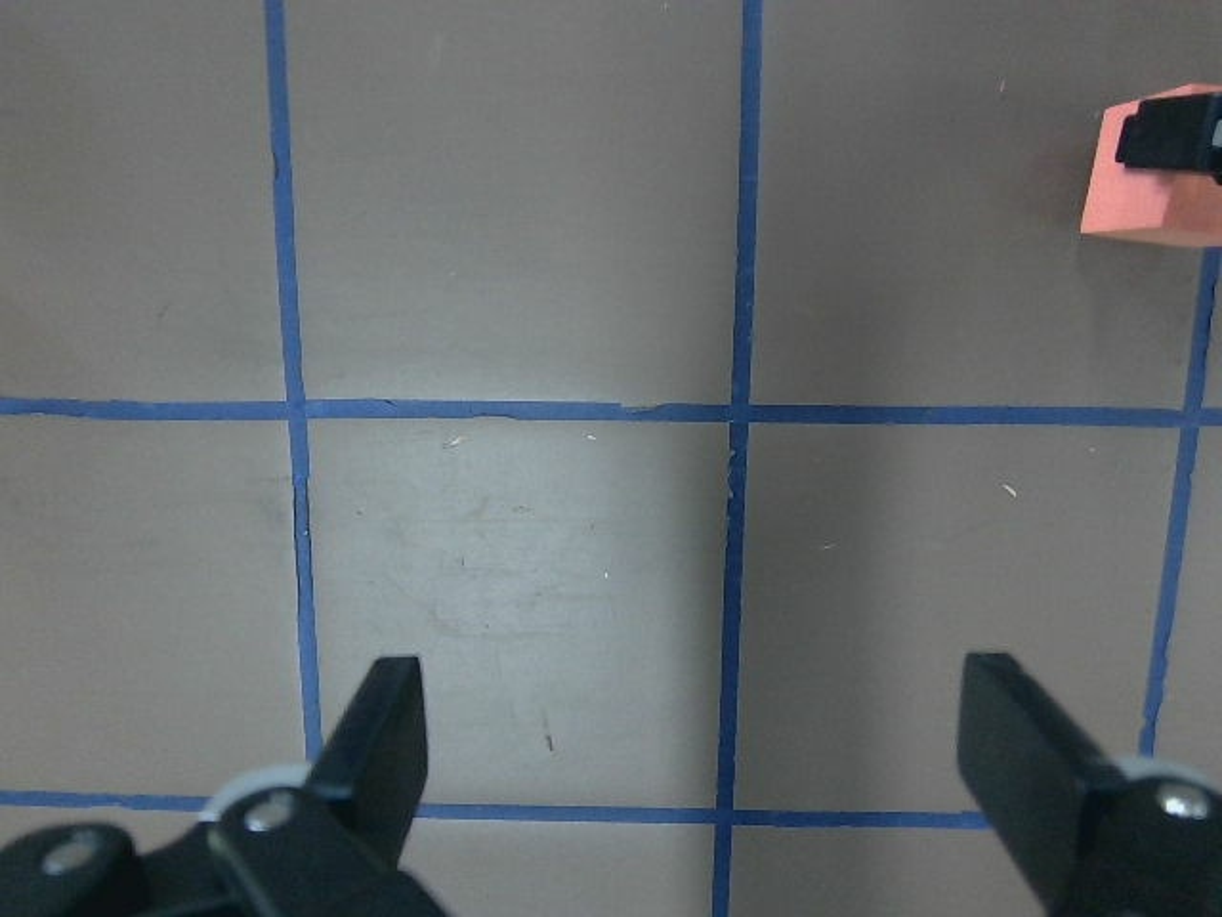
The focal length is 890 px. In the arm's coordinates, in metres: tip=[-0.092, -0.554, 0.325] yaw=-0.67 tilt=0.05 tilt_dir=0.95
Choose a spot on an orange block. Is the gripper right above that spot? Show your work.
Orange block: at (1131, 205)
Spot straight below the gripper: (663, 430)
Offset right in the image ≈ 0.213 m
Offset up in the image ≈ 0.108 m
Image right, in the arm's axes = (cos(yaw), sin(yaw)) = (cos(-0.67), sin(-0.67)) = (0.784, -0.621)
Image up, in the arm's axes = (-sin(yaw), cos(yaw)) = (0.621, 0.784)
Move = offset right · image right + offset up · image up = 0.213 · (0.784, -0.621) + 0.108 · (0.621, 0.784) = (0.234, -0.048) m
Target = tip + move = (-0.092, -0.554) + (0.234, -0.048) = (0.142, -0.602) m
Distance to move = √(0.234² + (-0.048)²) = 0.239 m
Lined up (within 0.02 m)? 0.239 ≥ 0.02, so no
